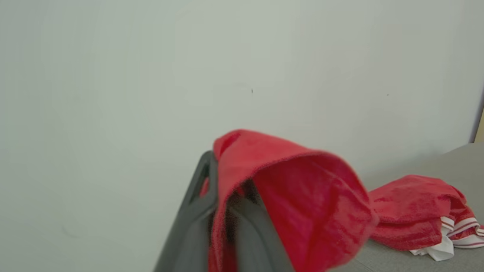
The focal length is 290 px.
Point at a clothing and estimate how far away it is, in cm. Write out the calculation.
Location: (429, 225)
Endpoints: (423, 254), (443, 181)
Size in the image = √((443 - 423)² + (254 - 181)²) = 76 px
Real size ≈ 13.4 cm
Depth = focal length × real size / size in the image = 290 × 13.4 / 76 = 51.1 cm
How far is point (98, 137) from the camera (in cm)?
50.8
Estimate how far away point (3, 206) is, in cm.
45.7
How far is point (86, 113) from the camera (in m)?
0.488
